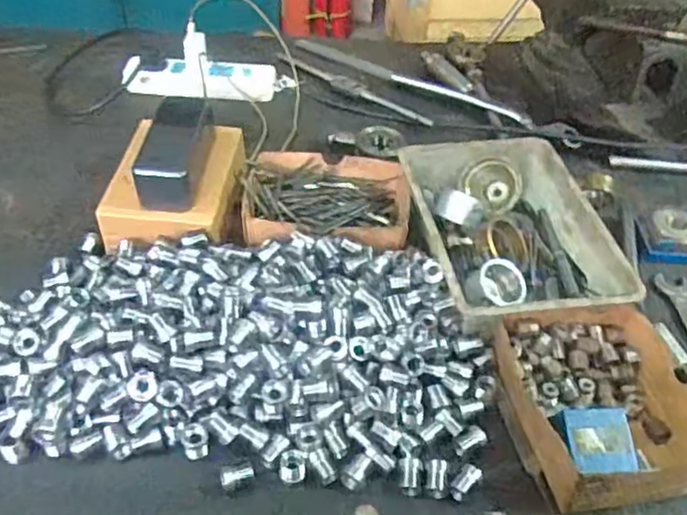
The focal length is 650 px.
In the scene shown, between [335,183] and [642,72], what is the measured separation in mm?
429

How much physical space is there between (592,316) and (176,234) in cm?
40.2

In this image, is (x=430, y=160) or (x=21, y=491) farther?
(x=430, y=160)

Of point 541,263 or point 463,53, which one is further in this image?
point 463,53

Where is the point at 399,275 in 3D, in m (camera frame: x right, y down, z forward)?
(0.053, 0.017, 0.621)

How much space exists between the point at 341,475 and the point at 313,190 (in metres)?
0.325

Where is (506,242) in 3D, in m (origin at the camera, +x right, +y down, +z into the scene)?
(0.167, -0.016, 0.671)

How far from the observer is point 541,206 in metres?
0.732

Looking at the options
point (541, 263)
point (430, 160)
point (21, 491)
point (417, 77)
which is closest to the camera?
point (21, 491)

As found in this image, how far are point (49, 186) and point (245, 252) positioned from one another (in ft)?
0.920

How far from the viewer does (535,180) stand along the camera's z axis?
75.2 centimetres

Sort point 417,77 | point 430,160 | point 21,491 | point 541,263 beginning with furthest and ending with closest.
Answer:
point 417,77 → point 430,160 → point 541,263 → point 21,491

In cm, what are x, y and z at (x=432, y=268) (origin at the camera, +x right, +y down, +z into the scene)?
(8.6, 1.1, 63.3)

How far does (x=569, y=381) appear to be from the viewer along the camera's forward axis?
0.566m

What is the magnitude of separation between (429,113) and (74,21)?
5.656ft

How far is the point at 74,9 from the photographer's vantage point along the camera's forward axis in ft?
7.051

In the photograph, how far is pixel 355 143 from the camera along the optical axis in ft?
2.610

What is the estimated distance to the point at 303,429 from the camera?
0.513m

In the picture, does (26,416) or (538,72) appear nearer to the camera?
(26,416)

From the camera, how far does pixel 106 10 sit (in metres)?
2.175

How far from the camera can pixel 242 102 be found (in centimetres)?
86.6

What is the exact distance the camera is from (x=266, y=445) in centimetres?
50.8

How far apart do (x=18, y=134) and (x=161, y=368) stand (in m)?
0.443
